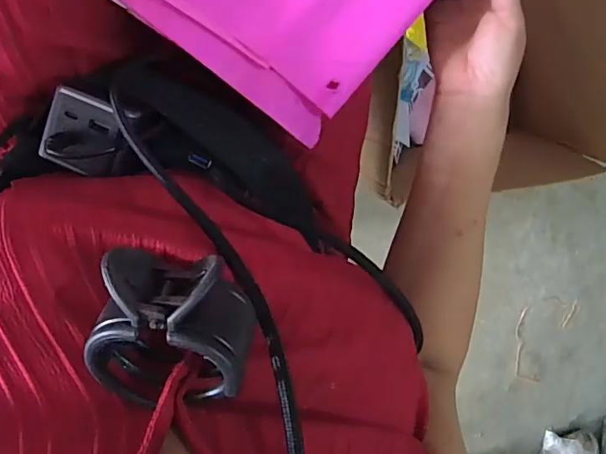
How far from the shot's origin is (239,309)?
6.24 inches

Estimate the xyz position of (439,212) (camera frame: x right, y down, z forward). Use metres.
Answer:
(0.103, -0.012, 0.374)

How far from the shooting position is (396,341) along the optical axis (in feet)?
0.761

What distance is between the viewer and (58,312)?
0.156 meters

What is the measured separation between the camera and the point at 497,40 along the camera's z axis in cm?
32.7

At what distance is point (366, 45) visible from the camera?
318 mm

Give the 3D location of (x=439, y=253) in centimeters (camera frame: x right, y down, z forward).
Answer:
(10.2, 1.8, 37.2)

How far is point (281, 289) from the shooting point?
206 millimetres

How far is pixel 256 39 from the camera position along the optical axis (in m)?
0.305

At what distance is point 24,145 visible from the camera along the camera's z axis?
0.889 feet

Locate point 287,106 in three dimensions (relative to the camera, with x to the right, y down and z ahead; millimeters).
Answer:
(-9, -78, 330)

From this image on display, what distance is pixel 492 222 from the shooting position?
0.994 meters
